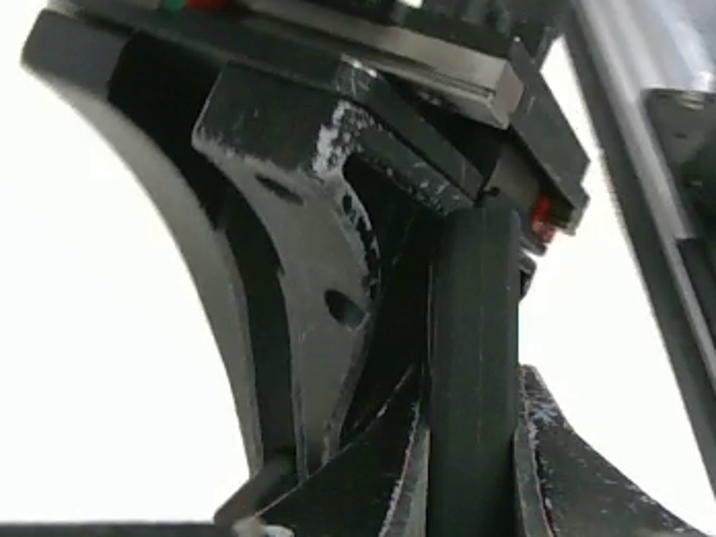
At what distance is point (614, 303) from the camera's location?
1.492ft

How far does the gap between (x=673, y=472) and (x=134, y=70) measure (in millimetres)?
357

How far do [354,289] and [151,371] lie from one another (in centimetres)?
28.1

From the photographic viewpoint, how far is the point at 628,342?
1.445 feet

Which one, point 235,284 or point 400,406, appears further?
point 235,284

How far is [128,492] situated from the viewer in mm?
364

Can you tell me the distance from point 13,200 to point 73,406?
123 mm

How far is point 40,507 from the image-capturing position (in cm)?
35.6

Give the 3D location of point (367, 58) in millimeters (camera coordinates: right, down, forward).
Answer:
(2, -30, 119)

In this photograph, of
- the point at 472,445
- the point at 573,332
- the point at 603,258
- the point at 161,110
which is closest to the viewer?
the point at 472,445

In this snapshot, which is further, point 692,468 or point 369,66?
point 692,468

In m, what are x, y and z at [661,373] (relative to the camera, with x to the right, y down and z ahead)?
(0.169, 0.059, 0.431)

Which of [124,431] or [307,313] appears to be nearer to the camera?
[307,313]

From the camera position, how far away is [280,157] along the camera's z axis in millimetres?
118

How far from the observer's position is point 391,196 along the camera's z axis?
5.38 inches

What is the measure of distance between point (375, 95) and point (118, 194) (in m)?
0.364

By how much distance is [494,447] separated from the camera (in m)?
0.108

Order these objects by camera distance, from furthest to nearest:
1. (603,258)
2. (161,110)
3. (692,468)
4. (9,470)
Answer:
1. (603,258)
2. (692,468)
3. (9,470)
4. (161,110)

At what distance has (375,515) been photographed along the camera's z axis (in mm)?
81

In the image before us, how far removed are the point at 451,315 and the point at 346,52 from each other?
1.64 inches

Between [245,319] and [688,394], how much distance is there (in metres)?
0.349

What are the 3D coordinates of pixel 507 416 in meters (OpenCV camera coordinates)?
(0.021, 0.021, 0.111)

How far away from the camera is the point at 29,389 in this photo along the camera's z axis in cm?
38.6
